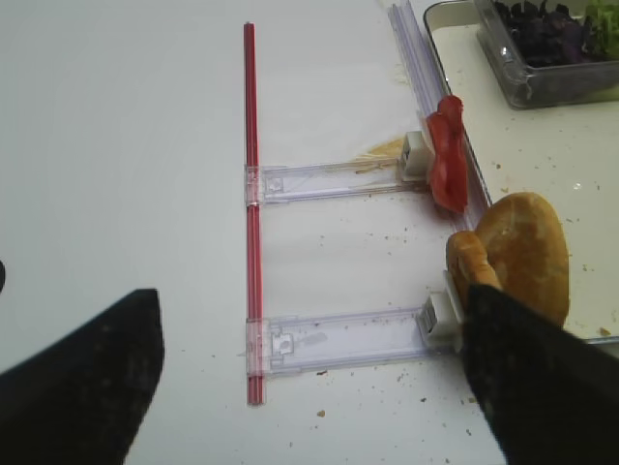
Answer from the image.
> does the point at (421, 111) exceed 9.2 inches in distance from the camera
yes
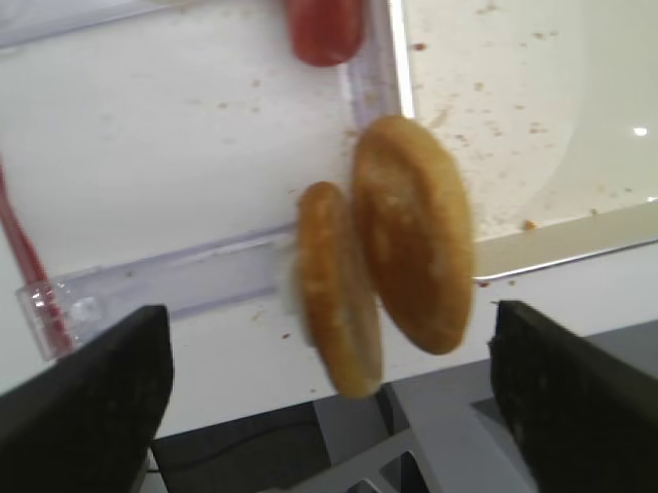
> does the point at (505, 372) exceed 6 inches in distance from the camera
no
